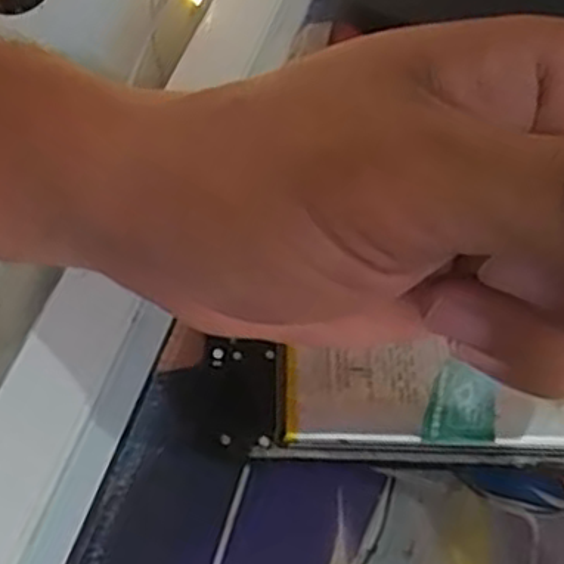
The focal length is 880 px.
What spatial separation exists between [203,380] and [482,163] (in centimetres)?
13.2

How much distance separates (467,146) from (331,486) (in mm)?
123

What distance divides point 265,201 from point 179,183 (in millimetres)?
23

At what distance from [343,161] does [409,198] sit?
0.044ft

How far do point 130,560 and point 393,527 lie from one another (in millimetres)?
68

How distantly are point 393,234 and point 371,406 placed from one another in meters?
0.11

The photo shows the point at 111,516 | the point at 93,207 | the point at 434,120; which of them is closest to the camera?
the point at 434,120

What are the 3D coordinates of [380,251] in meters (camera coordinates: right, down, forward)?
(0.016, -0.005, 0.150)

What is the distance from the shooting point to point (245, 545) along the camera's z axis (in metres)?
0.23

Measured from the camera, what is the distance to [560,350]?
6.73 inches

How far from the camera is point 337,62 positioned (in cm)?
16.5

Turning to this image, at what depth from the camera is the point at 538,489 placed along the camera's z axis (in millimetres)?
245

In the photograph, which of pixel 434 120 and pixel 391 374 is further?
pixel 391 374

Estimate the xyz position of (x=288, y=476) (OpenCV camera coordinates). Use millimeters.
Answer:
(1, 50, 240)

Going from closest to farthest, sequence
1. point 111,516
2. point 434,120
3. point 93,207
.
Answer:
1. point 434,120
2. point 93,207
3. point 111,516

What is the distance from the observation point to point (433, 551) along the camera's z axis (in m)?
0.23

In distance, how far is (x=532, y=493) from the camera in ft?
0.80

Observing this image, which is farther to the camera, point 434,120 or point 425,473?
point 425,473

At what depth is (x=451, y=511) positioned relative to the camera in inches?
9.47

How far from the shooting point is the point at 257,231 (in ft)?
0.51

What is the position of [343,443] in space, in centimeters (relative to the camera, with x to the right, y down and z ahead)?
(1.6, 4.2, 24.2)

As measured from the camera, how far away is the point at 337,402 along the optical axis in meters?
0.25

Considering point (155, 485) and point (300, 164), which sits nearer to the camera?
point (300, 164)
